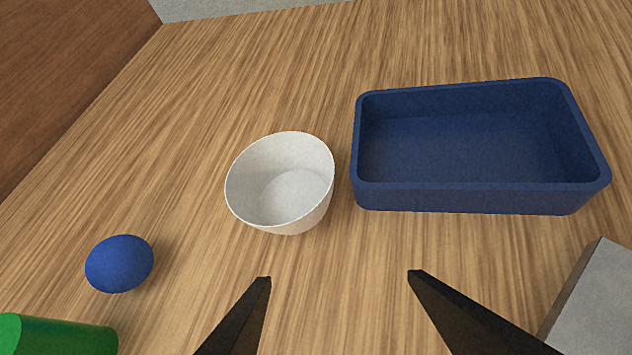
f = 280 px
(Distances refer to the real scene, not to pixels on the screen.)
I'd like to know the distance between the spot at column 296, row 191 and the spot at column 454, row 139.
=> 0.183 meters
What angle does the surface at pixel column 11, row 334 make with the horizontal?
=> 0°
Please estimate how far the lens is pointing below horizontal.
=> 54°
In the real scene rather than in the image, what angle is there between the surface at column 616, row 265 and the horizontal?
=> 0°
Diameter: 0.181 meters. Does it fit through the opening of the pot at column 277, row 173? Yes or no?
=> no
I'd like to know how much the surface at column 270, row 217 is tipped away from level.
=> 0°
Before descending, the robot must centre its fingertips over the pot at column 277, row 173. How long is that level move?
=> 0.140 meters
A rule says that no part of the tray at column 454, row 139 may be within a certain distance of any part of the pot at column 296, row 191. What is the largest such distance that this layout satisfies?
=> 0.014 meters
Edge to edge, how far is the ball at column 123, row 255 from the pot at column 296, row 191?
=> 0.100 meters
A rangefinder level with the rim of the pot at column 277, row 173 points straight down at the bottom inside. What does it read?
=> 0.051 meters
